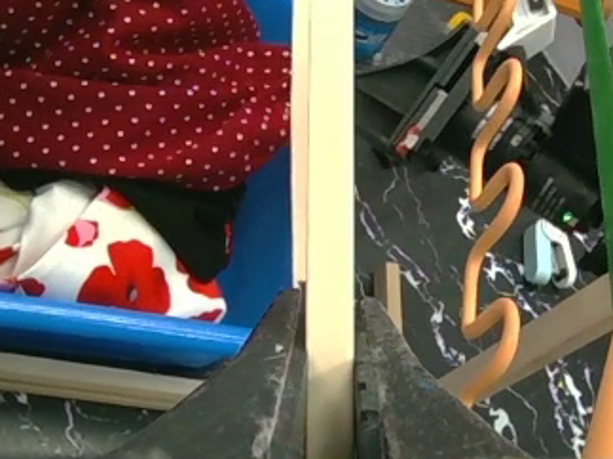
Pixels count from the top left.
- the bar near (327, 21) range from camera: 0.122 m.
- the spot at (450, 448) range from camera: 0.077 m.
- the spot at (405, 201) range from camera: 0.747 m.
